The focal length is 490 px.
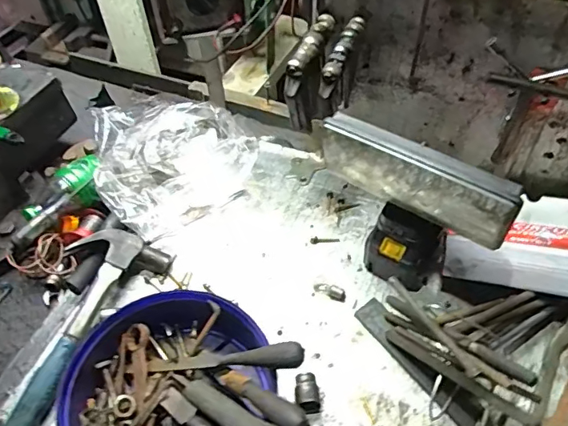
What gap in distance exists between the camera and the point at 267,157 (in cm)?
84.4

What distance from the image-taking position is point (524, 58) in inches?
23.03

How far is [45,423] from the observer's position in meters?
0.573

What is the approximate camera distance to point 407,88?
2.204ft

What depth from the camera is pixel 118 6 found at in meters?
1.061

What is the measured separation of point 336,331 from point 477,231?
0.220 metres

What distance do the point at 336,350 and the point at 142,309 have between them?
246 mm

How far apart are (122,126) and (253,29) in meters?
0.505

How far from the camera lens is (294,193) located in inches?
30.94

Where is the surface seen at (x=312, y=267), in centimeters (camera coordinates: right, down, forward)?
(4.0, 7.7, 69.7)

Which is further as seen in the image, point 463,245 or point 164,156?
point 164,156

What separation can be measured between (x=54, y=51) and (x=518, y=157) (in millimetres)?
1250

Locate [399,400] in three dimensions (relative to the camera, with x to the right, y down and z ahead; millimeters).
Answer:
(136, 222, 577)

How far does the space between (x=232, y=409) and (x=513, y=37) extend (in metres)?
0.519

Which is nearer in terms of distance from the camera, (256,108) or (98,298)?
(98,298)

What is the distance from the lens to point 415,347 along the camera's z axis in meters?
0.573

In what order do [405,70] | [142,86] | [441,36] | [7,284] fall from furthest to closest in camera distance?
[142,86]
[7,284]
[405,70]
[441,36]

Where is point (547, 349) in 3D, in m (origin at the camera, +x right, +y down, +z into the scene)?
(0.324, 0.168, 0.600)

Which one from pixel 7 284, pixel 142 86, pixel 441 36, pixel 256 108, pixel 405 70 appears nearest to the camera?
pixel 441 36

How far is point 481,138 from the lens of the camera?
0.697 metres

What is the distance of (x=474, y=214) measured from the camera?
52.1 centimetres

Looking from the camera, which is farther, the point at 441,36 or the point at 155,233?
the point at 155,233

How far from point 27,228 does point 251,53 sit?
736 mm
